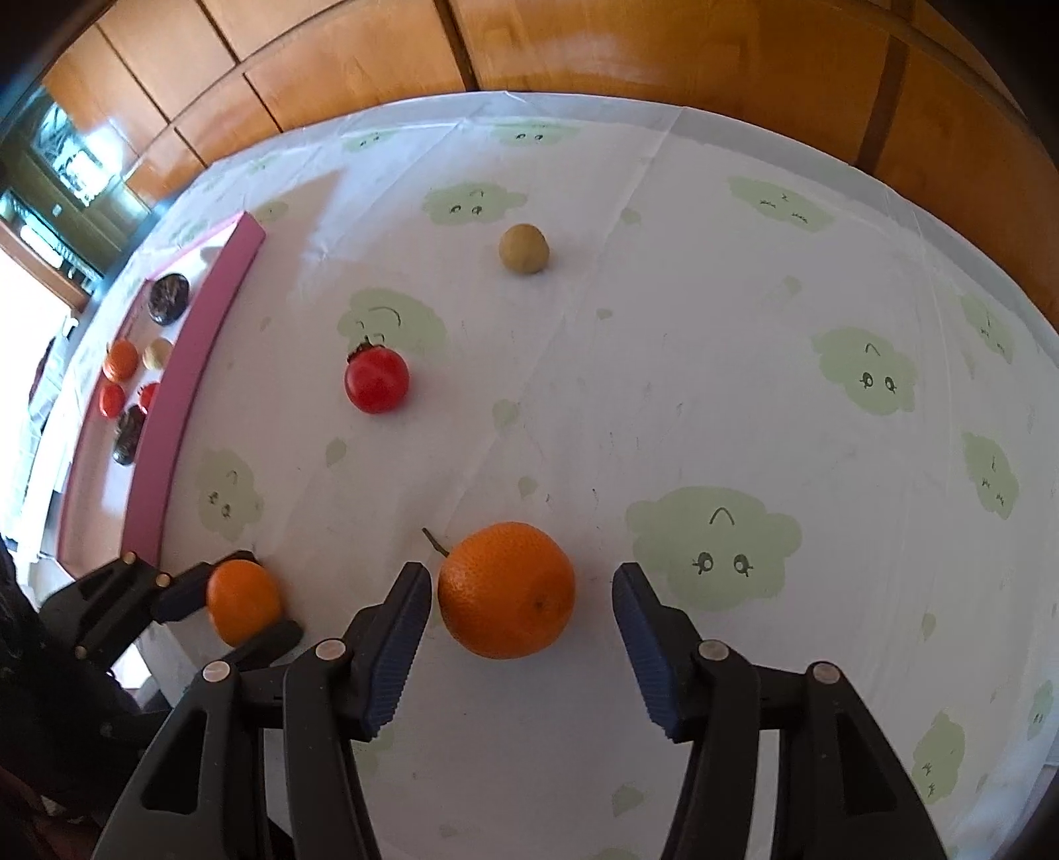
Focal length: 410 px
Would the big orange at pixel [505, 583] need a longer hook than the cherry tomato at pixel [376, 374] to pull it in to the camera?
no
Which statement about distance from the camera is true: the big orange at pixel [505, 583] is nearer or the cherry tomato at pixel [376, 374] is nearer?
the big orange is nearer
If you spun the picture half a turn, which of the big orange at pixel [505, 583] or the cherry tomato at pixel [376, 374] would sit lower in the frame?
the cherry tomato
